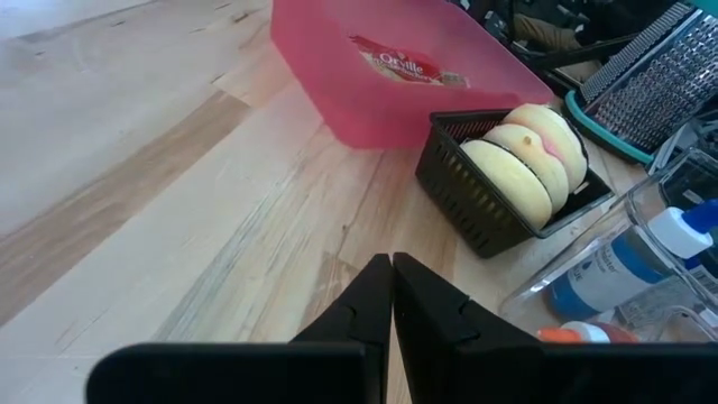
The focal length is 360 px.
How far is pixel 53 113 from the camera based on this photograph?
0.20 meters

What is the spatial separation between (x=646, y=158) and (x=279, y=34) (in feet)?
1.87

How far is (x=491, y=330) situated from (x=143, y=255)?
168 mm

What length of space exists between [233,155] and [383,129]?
114mm

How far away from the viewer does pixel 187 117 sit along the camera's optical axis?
23.9 cm

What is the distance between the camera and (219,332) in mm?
165

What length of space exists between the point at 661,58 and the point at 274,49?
51.5cm

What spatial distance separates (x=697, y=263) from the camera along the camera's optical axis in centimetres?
24.5

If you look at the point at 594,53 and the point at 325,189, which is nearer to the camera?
the point at 325,189

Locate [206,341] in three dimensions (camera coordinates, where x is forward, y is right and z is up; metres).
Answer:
(0.161, -0.069, -0.061)

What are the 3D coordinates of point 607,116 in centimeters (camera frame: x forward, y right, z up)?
(54.1, 37.0, 13.4)

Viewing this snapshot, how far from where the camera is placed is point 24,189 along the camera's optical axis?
168mm

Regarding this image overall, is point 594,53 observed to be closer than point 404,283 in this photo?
No

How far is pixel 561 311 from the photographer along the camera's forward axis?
0.818ft

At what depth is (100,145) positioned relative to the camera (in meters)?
0.20

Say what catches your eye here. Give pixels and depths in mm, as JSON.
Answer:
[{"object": "popcorn bag", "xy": [398, 61], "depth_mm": 404}, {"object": "pink bin", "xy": [338, 107], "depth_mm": 279}]

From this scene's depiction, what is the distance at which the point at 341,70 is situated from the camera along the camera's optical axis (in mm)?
265

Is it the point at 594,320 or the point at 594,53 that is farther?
the point at 594,53
